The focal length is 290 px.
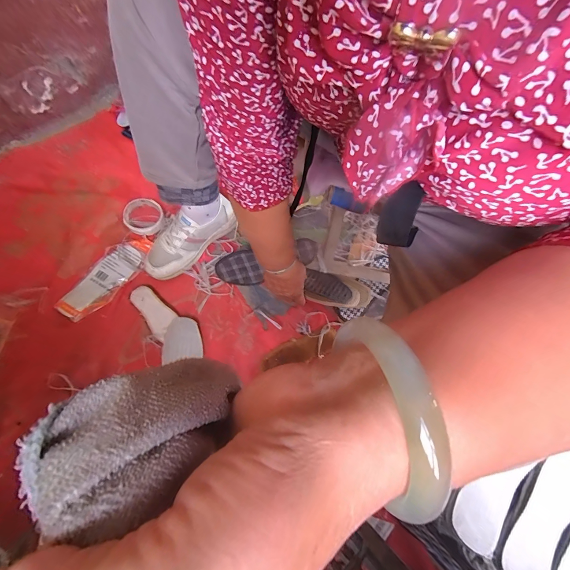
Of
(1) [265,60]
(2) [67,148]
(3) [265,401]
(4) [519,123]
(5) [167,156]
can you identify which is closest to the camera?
(3) [265,401]

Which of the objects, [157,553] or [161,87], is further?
[161,87]

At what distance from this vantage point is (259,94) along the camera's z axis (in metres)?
0.241

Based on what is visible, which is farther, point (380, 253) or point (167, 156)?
point (380, 253)

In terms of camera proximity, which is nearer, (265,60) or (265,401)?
(265,401)

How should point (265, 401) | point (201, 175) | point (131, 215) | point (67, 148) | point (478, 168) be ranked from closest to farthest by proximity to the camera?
point (265, 401) < point (478, 168) < point (201, 175) < point (131, 215) < point (67, 148)

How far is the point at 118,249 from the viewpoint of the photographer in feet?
2.075

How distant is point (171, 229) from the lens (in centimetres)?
60.0

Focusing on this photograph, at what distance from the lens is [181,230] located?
1.945ft

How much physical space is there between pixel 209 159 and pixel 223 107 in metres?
0.234

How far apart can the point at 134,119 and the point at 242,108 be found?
0.258 meters

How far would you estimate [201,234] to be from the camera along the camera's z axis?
61.8 centimetres

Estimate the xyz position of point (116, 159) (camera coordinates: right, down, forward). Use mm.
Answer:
(-429, -319, 732)

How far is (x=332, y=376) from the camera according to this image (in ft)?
0.372

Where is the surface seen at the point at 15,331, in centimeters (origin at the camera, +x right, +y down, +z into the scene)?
(-53.4, 9.3, 56.9)

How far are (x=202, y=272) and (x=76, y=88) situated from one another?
1.995 ft

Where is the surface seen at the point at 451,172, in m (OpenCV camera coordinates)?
(0.104, -0.071, 0.180)

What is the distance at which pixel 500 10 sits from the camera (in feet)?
0.387

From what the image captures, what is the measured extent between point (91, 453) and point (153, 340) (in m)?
0.536

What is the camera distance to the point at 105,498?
0.284 feet

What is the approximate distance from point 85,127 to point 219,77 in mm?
767

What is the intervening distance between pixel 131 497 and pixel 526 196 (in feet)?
0.769

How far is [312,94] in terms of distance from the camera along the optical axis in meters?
0.207
